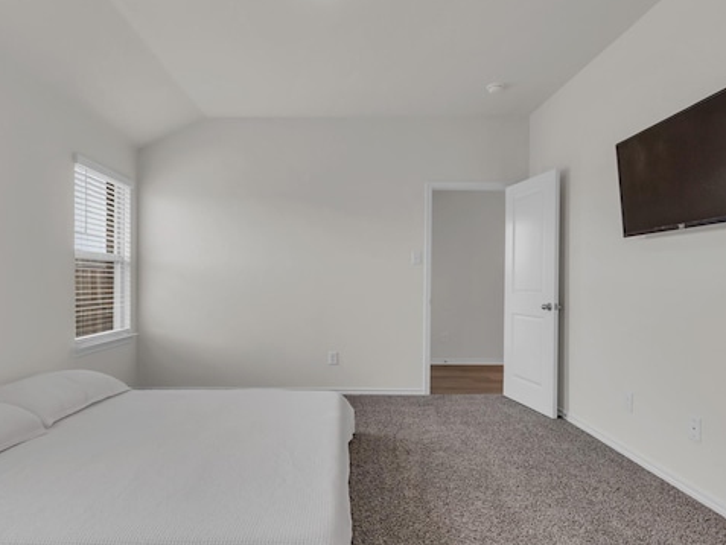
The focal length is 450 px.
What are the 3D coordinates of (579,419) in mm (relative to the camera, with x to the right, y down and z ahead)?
(1581, 1083, 3427)

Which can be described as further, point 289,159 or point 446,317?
point 446,317

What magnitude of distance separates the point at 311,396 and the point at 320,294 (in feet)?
5.66

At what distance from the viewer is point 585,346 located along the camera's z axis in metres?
3.37

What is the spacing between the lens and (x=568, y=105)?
362 centimetres

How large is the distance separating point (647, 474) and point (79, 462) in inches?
112

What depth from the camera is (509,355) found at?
4195 mm

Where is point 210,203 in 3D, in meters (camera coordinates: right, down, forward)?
(-1.45, -0.66, 4.20)

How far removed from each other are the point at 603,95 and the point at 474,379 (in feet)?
10.2

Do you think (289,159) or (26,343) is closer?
(26,343)

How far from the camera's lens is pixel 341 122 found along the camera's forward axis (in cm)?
431

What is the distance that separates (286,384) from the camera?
4.26 m

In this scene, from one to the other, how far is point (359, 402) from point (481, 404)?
1.06m

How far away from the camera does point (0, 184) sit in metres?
2.38

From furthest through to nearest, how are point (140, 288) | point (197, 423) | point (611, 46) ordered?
point (140, 288) > point (611, 46) > point (197, 423)

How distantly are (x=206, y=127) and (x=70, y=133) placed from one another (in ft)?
4.45

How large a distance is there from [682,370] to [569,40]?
2083mm

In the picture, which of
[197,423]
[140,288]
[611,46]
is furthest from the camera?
[140,288]

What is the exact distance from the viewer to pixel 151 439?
1868 millimetres

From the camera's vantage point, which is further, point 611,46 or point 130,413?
point 611,46

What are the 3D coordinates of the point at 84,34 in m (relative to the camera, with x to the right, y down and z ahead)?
(-1.60, -1.36, 2.50)

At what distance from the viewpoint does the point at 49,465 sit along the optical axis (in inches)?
62.1

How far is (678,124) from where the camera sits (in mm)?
2353
